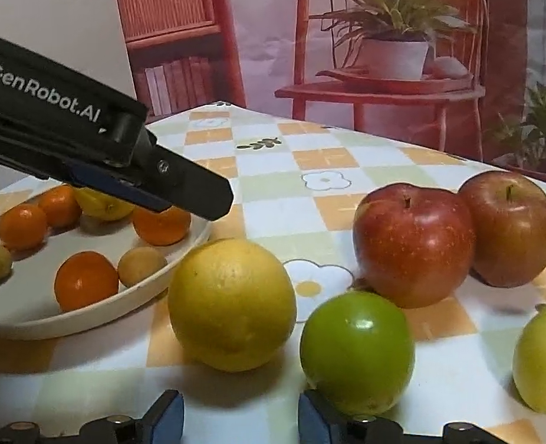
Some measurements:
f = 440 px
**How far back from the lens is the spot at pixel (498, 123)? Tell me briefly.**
0.897 m or so.

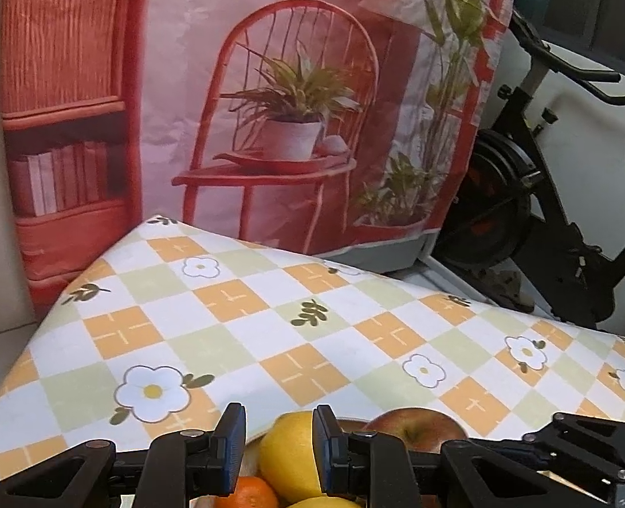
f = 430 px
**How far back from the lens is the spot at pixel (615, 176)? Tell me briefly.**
1.210 m or so.

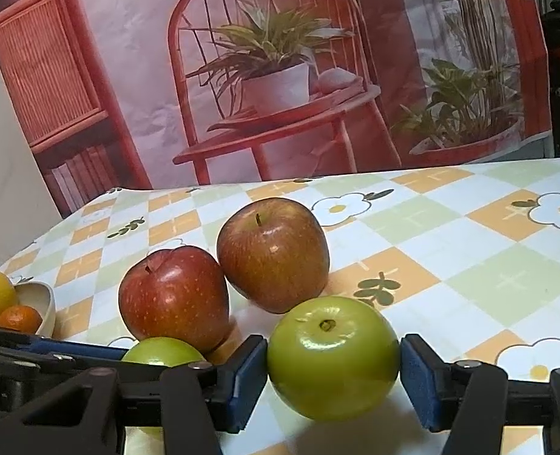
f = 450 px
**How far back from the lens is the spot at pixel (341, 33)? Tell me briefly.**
0.874 m or so.

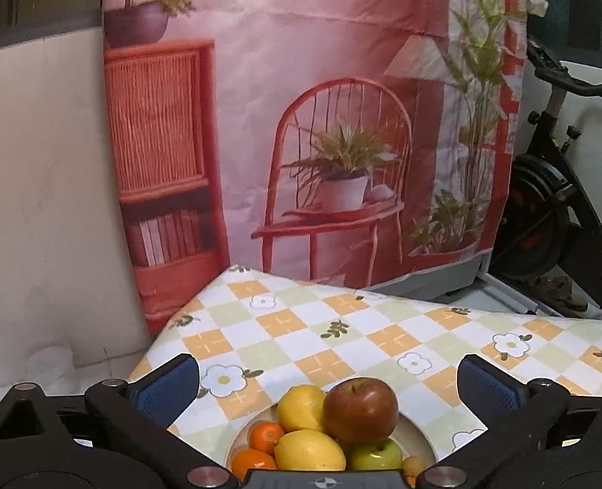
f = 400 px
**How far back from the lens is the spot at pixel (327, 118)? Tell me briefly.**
0.885 m or so.

